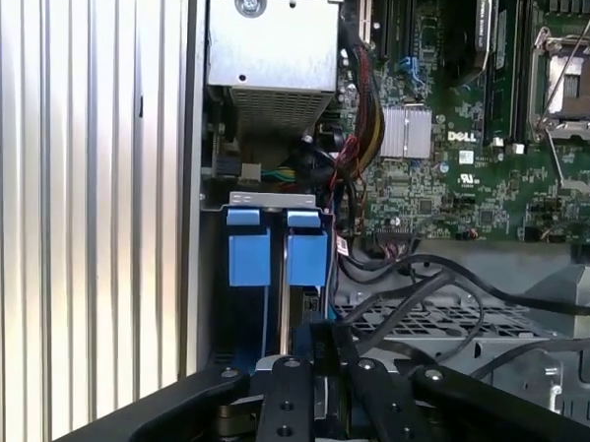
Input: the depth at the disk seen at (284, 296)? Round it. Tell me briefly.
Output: Looks like 21 centimeters.
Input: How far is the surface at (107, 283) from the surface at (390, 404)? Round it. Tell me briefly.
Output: Approximately 31 centimeters.
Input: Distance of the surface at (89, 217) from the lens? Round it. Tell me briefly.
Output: Maybe 33 centimeters.
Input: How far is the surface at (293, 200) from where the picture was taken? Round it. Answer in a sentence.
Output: It's 20 centimeters away.
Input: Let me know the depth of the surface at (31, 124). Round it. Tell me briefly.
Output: Looks like 33 centimeters.
